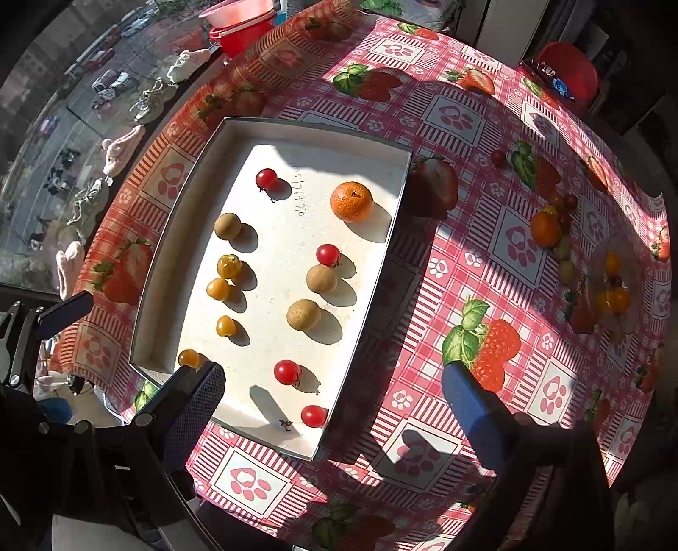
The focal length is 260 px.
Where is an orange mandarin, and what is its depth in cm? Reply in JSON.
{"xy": [351, 201], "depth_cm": 20.6}
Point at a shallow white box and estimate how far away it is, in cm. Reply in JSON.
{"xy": [220, 136], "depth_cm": 23.7}
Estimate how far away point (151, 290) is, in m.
0.218
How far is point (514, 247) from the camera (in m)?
0.224
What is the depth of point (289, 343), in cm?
22.5
